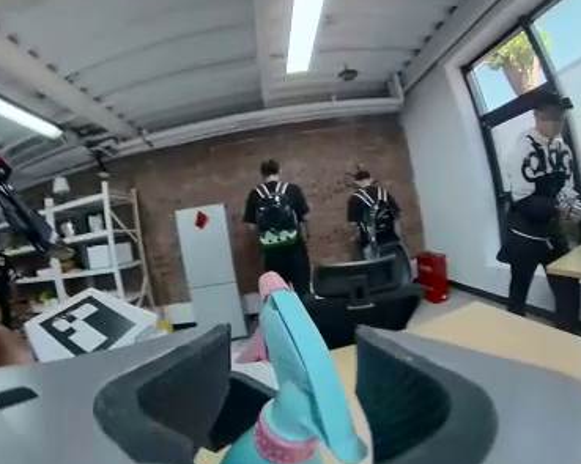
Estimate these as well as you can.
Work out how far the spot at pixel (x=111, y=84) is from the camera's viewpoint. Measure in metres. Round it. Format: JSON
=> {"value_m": 1.8}
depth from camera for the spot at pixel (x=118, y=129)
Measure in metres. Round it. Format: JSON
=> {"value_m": 2.5}
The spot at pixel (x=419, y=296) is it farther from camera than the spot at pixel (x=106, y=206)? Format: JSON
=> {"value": false}
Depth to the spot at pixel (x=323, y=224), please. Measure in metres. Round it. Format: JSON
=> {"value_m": 3.1}
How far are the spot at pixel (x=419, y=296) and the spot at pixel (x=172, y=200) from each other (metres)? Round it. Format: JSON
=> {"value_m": 3.0}
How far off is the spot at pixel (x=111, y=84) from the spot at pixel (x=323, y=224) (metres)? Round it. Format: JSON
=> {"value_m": 2.9}
